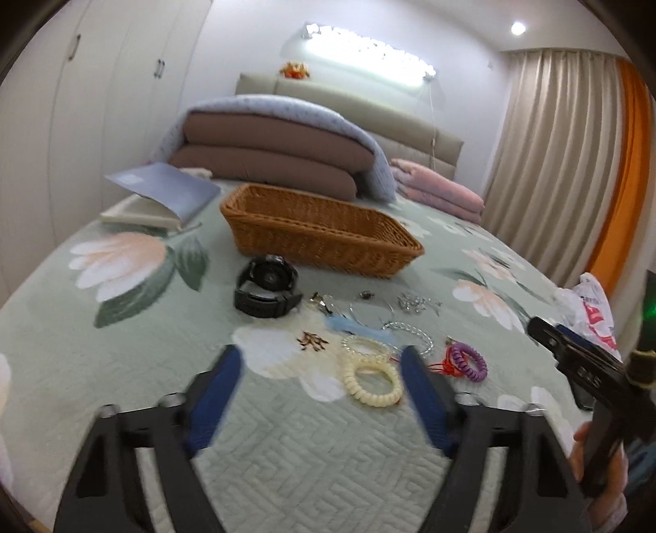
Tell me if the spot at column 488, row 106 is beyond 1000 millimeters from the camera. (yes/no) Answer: yes
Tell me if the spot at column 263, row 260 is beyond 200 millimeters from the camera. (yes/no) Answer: yes
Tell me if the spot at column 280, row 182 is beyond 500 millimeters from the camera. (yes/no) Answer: yes
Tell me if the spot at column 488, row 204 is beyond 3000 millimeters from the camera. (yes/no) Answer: no
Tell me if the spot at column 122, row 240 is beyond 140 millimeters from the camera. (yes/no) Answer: yes
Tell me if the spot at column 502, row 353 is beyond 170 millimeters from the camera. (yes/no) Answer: yes
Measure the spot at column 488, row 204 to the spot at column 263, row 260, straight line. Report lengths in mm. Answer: 2495 millimeters
